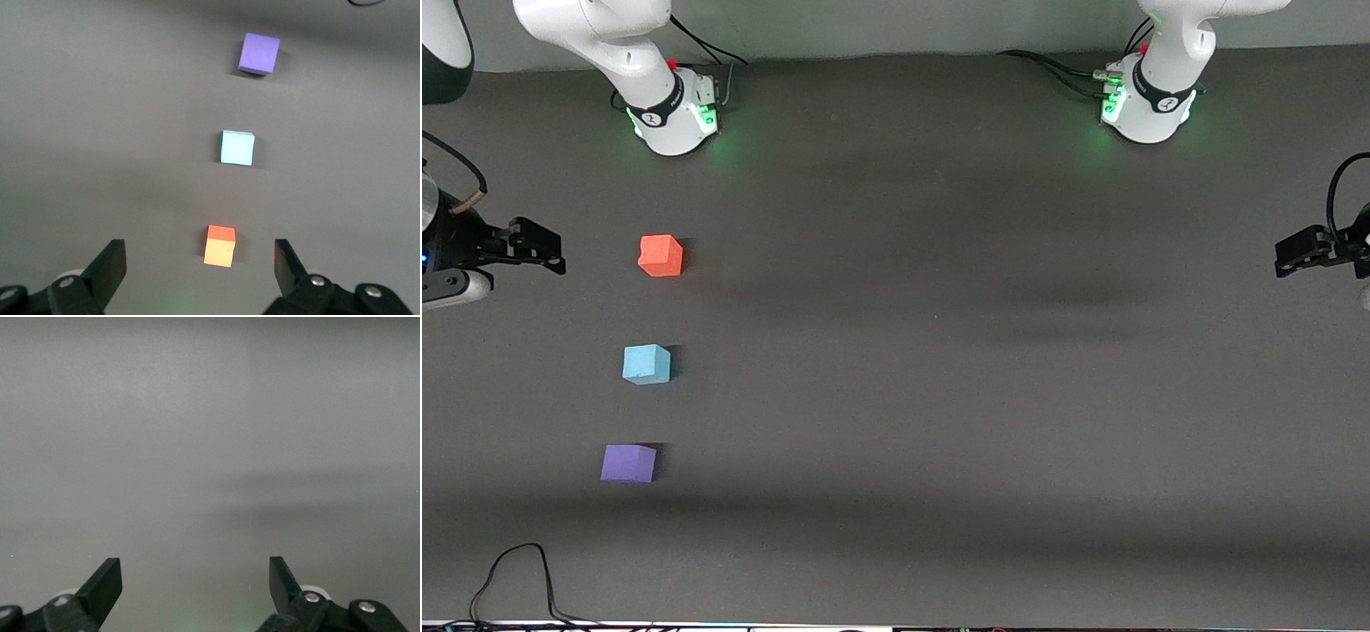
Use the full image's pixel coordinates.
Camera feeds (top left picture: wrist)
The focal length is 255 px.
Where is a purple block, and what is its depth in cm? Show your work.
Pixel: (258, 53)
Endpoints: (241, 50), (275, 58)
Apparent size = √((275 - 241)² + (58 - 50)²) = 35 px
Physical size ≈ 6.6 cm
Distance = focal length × physical size / apparent size = 255 × 6.6 / 35 = 48.1 cm
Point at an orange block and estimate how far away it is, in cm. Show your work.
Pixel: (219, 245)
Endpoints: (217, 266), (223, 226)
Apparent size = √((223 - 217)² + (266 - 226)²) = 40 px
Physical size ≈ 8.7 cm
Distance = focal length × physical size / apparent size = 255 × 8.7 / 40 = 55.5 cm
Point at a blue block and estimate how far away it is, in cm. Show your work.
Pixel: (237, 147)
Endpoints: (235, 164), (239, 131)
Apparent size = √((239 - 235)² + (164 - 131)²) = 33 px
Physical size ≈ 6.7 cm
Distance = focal length × physical size / apparent size = 255 × 6.7 / 33 = 51.8 cm
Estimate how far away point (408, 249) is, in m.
0.591
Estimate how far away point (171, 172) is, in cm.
57.7
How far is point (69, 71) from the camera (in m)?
0.540
